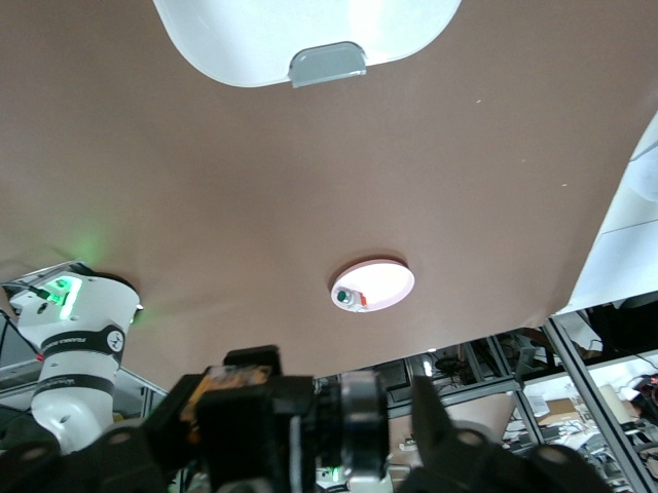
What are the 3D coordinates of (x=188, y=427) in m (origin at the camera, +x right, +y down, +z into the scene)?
(-0.048, 0.059, 0.132)

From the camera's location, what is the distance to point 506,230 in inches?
31.91

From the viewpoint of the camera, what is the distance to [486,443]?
0.107m

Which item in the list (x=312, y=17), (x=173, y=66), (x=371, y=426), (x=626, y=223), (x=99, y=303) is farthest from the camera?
(x=626, y=223)

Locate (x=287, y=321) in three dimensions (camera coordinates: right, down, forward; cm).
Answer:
(-10.7, 17.0, 95.4)

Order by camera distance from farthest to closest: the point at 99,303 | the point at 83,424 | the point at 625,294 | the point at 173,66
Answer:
the point at 625,294, the point at 99,303, the point at 83,424, the point at 173,66

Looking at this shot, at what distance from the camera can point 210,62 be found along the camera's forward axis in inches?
12.49

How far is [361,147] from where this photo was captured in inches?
23.42

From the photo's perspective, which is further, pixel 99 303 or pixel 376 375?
pixel 99 303

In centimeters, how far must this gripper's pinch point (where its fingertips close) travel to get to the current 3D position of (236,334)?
84.1

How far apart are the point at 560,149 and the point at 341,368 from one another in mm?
848

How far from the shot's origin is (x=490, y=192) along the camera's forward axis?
717 mm

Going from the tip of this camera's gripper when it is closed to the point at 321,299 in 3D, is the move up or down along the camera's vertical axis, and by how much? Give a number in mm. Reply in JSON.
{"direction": "down", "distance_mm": 47}

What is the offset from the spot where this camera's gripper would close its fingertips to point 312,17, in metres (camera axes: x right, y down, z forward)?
(-0.005, -0.241, 0.138)

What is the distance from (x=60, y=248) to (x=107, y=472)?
686 mm

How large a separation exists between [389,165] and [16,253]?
62.2cm

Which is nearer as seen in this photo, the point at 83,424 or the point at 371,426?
the point at 371,426

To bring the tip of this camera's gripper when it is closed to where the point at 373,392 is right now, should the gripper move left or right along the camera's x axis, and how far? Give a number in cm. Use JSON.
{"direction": "right", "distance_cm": 2.4}

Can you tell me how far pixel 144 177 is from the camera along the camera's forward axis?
0.572 metres

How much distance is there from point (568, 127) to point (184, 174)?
1.962 feet

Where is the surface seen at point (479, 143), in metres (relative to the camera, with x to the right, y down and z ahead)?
(0.231, -0.169, 0.624)

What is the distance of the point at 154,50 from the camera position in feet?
1.460

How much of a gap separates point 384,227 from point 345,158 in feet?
0.607

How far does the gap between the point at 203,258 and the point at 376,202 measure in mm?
331

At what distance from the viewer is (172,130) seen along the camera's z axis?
525 millimetres

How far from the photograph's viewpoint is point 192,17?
0.291 meters

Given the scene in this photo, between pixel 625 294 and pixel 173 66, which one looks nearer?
pixel 173 66
